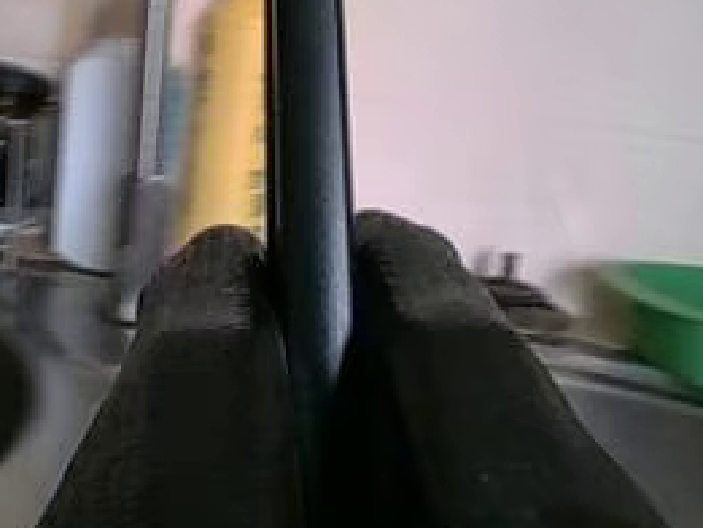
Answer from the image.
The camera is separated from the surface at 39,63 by 61.7 centimetres.
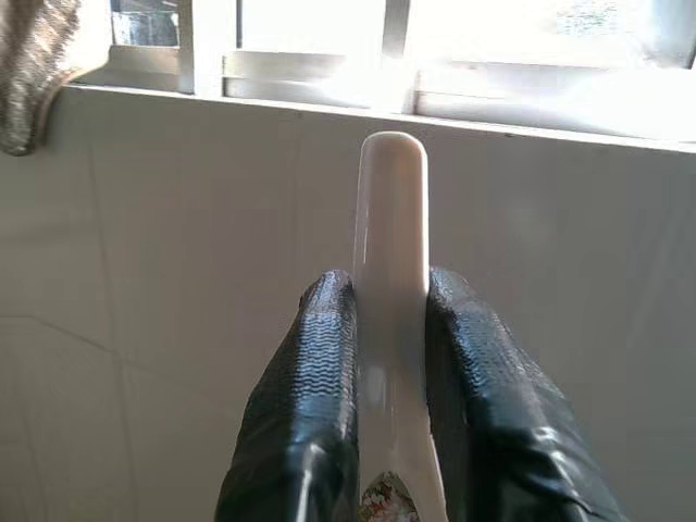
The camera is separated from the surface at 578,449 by 5.6 centimetres.
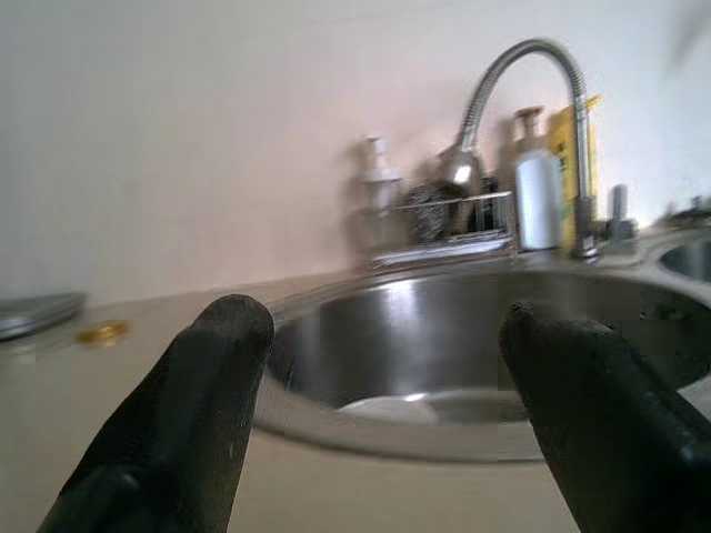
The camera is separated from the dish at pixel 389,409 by 48.1 centimetres.
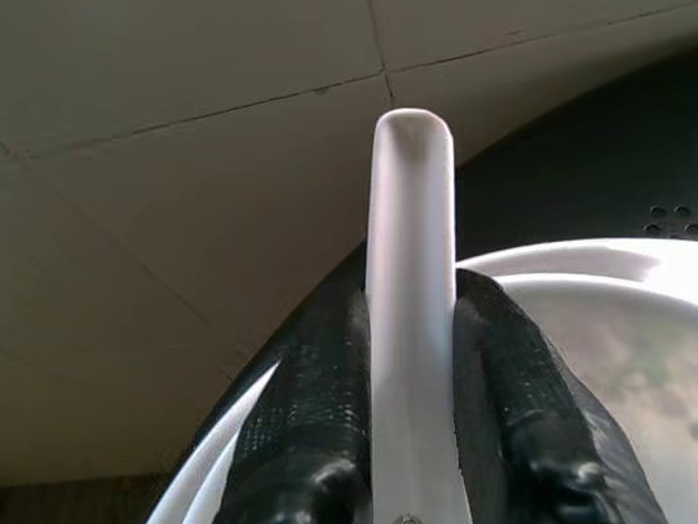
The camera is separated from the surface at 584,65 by 21.4 centimetres.
